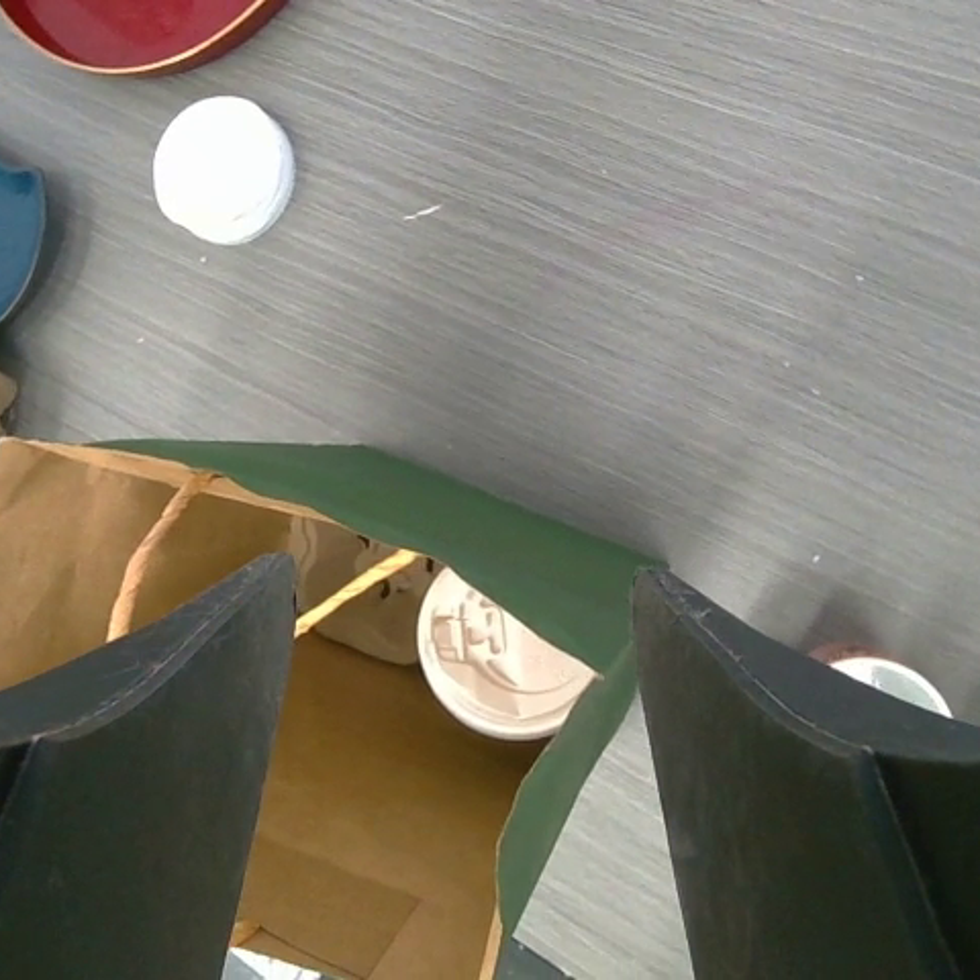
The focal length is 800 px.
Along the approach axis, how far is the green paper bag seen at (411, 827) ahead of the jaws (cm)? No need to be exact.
It's 2 cm.
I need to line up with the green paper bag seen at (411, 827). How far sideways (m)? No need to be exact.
Probably 0.02 m to the left.
